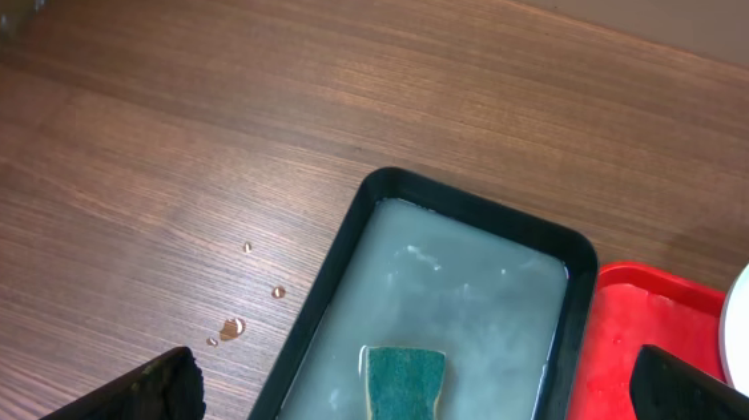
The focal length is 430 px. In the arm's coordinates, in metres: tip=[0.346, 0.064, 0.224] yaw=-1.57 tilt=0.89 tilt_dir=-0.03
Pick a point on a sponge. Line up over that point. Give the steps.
Sponge: pixel (406, 370)
Going straight down, the gripper lands at: (404, 400)
Error right in the image: about 0.001 m
Error up in the image: about 0.019 m
Image right, in the arm's axes = (cos(yaw), sin(yaw)) = (cos(-1.57), sin(-1.57)) = (0.001, -1.000)
Image up, in the arm's axes = (-sin(yaw), cos(yaw)) = (1.000, 0.001)
Move = error right * image right + error up * image up = 0.001 * (0.001, -1.000) + 0.019 * (1.000, 0.001) = (0.019, -0.001) m
New position = tip + move = (0.346, 0.064) + (0.019, -0.001) = (0.365, 0.063) m
Distance to move = sqrt(0.019^2 + (-0.001)^2) = 0.019 m
Lined up before moving (within 0.02 m)? 0.019 < 0.02, so yes
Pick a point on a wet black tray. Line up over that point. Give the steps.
Wet black tray: pixel (559, 242)
Going straight down, the gripper lands at: (404, 400)
Error right in the image: about 0.120 m
Error up in the image: about 0.116 m
Image right, in the arm's axes = (cos(yaw), sin(yaw)) = (cos(-1.57), sin(-1.57)) = (0.001, -1.000)
Image up, in the arm's axes = (-sin(yaw), cos(yaw)) = (1.000, 0.001)
Move = error right * image right + error up * image up = 0.120 * (0.001, -1.000) + 0.116 * (1.000, 0.001) = (0.116, -0.120) m
New position = tip + move = (0.346, 0.064) + (0.116, -0.120) = (0.462, -0.056) m
Distance to move = sqrt(0.116^2 + (-0.120)^2) = 0.167 m
Lined up before moving (within 0.02 m)? 0.167 >= 0.02, so no
